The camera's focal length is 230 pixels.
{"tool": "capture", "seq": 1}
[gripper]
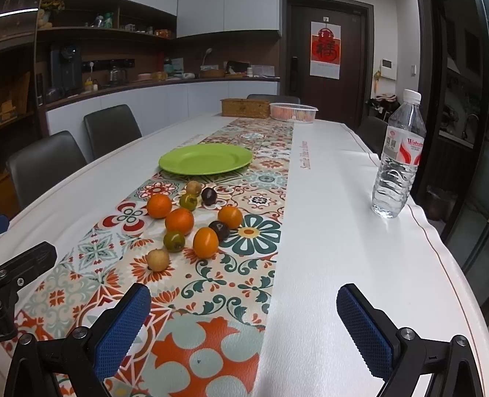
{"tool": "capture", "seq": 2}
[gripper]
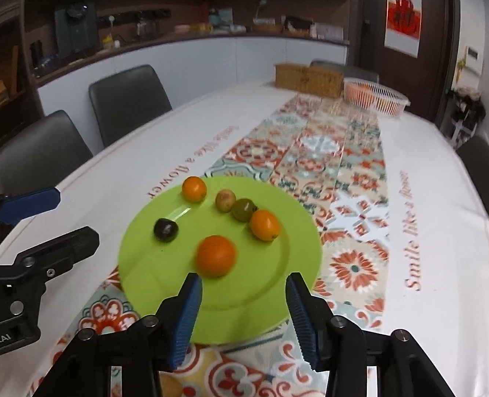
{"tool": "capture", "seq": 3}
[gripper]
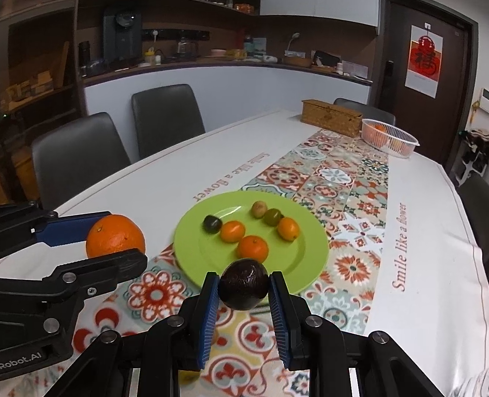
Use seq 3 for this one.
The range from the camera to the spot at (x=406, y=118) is sixty-six inches.
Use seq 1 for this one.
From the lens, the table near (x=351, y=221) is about thirteen inches away.
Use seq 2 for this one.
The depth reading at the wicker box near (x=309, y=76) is twenty-nine inches.
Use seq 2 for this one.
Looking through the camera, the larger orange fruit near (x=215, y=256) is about eight inches away.
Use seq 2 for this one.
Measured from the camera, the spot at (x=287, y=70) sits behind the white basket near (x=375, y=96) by five inches.
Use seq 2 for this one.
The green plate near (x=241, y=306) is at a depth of seven inches.
